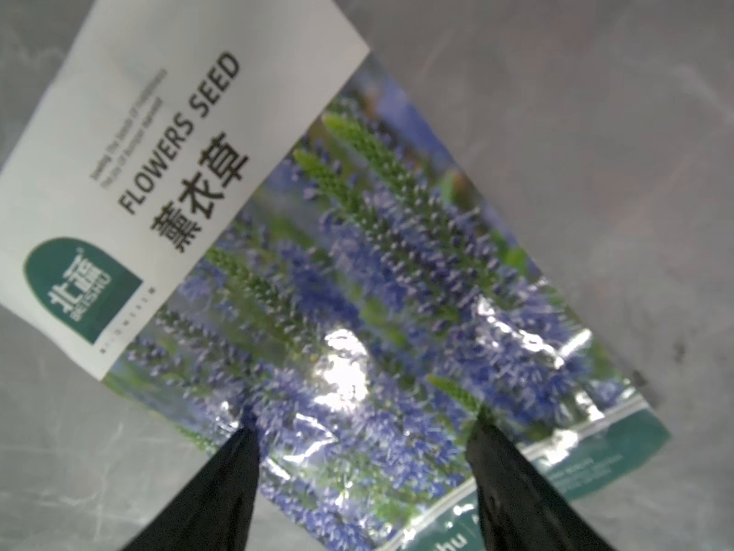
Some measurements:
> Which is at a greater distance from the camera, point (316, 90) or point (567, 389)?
point (567, 389)
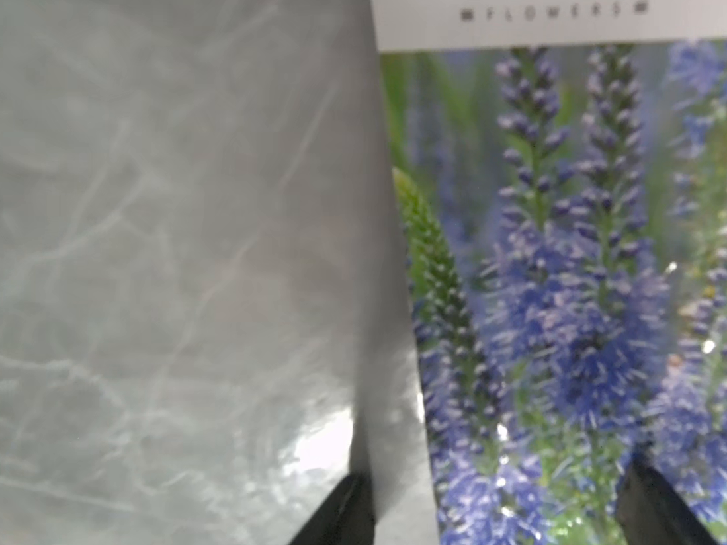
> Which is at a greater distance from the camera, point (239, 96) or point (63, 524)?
point (63, 524)
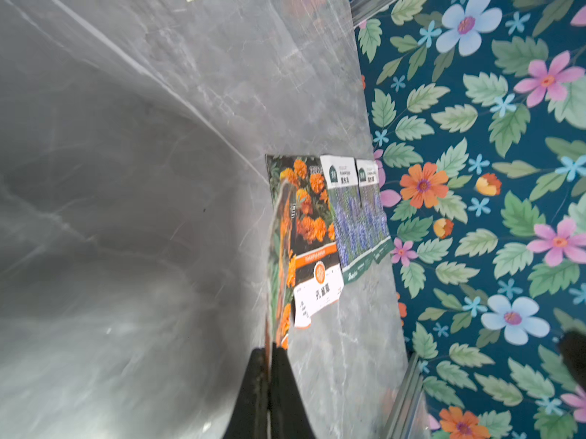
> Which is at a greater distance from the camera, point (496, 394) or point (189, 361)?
point (496, 394)
